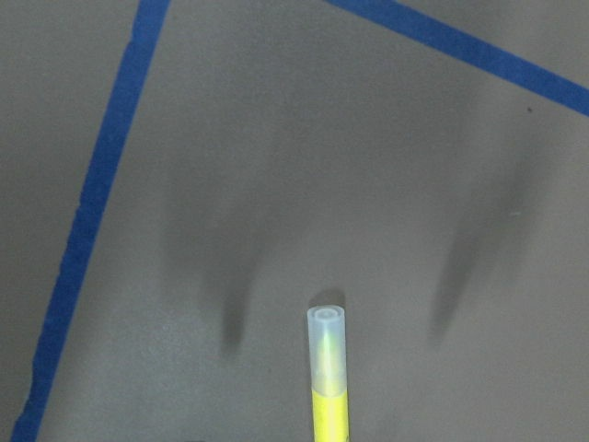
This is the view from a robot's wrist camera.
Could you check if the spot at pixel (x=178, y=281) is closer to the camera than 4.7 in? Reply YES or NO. NO
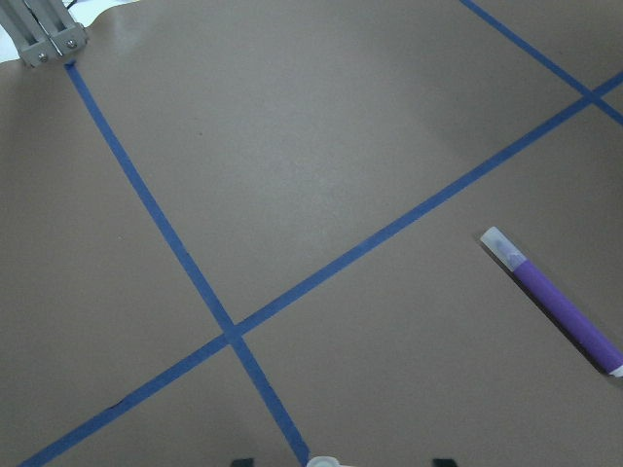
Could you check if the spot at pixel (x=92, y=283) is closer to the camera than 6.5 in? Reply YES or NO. NO
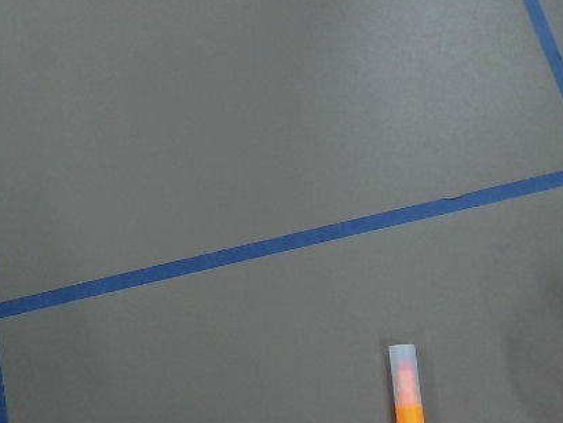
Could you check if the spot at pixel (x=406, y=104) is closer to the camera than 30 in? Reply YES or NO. YES
